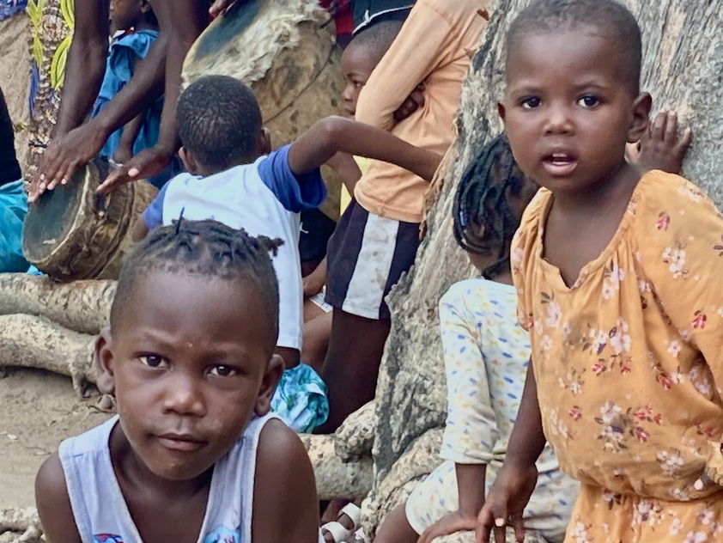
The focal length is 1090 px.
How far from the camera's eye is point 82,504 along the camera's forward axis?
1888mm

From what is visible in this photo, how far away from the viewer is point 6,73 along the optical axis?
30.5 ft

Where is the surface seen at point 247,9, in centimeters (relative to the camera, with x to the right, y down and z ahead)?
(-54, -124, 515)

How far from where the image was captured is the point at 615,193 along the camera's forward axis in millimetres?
1793

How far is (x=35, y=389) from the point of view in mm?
5320

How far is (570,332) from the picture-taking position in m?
1.82

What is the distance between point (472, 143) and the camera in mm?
3117

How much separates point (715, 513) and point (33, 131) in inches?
207

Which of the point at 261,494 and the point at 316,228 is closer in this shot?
the point at 261,494

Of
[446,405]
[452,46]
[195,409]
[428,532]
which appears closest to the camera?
[195,409]

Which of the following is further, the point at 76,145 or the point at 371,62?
the point at 76,145

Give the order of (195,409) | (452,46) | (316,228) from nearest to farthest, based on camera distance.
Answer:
(195,409) → (452,46) → (316,228)

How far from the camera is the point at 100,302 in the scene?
16.9ft

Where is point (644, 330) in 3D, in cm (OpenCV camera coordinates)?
(45, 9, 173)

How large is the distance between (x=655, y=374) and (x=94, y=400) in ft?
12.3

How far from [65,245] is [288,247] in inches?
77.2

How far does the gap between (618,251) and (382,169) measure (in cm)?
191

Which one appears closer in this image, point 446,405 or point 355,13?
point 446,405

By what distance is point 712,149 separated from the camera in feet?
7.04

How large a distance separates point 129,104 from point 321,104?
94cm

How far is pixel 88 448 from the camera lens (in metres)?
1.90

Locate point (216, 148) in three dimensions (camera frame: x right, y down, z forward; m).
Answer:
(-0.49, -0.42, 3.68)

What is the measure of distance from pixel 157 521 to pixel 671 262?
984 millimetres
